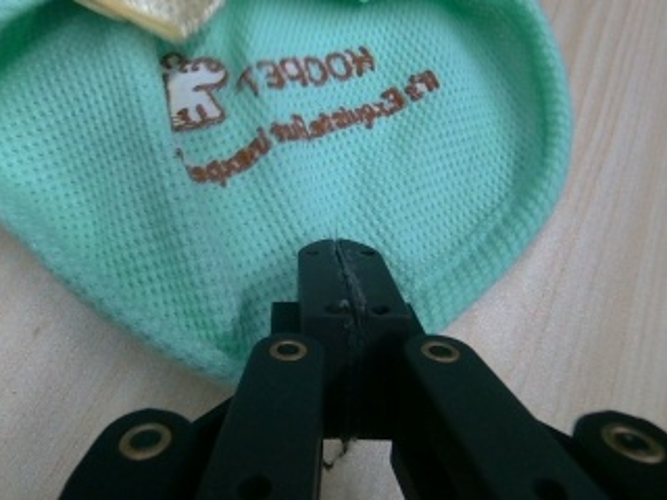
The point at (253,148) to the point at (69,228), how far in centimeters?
The distance is about 4.1 cm.
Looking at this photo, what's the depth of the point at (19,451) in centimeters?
Its depth is about 8.8 cm.
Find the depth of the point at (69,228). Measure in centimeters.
Around 8.6 cm.
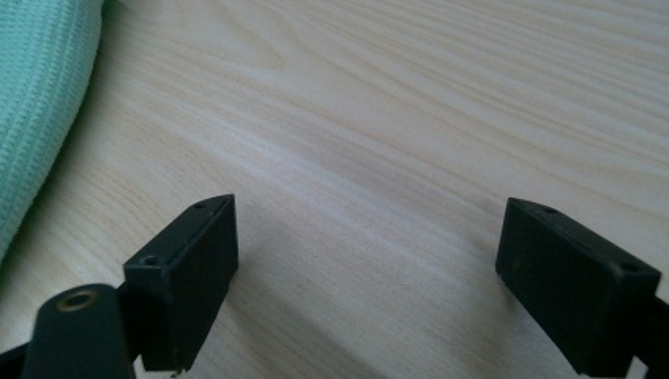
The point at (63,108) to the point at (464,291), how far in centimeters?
The distance is about 14.3 cm.
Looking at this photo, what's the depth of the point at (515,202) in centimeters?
Its depth is about 8.4 cm.
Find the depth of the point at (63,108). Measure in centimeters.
Around 11.5 cm.
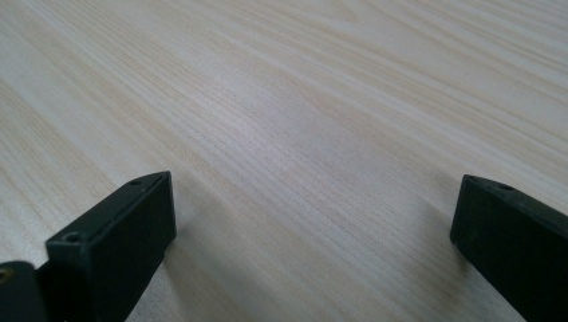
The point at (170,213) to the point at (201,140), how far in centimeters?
The distance is about 3.9 cm.
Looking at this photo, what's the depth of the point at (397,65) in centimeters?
Its depth is about 13.2 cm.
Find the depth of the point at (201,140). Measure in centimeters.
Around 11.3 cm.
